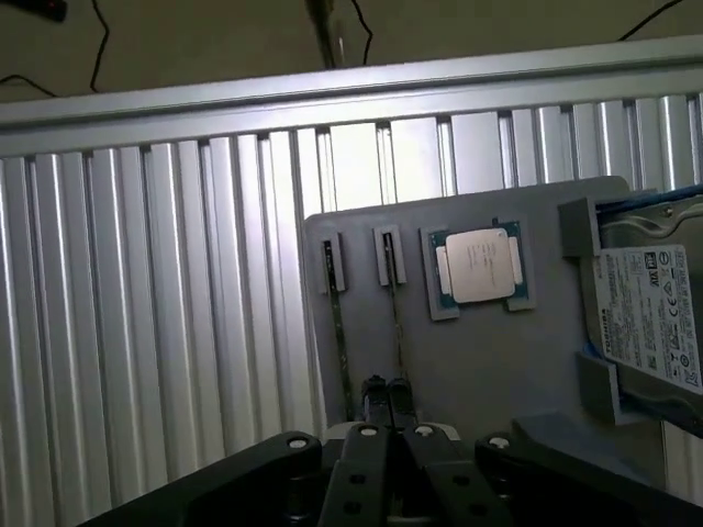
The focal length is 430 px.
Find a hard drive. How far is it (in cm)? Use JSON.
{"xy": [643, 282], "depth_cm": 20.0}
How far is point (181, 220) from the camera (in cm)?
29.3
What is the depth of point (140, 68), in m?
1.155
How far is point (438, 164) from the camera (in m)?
0.283
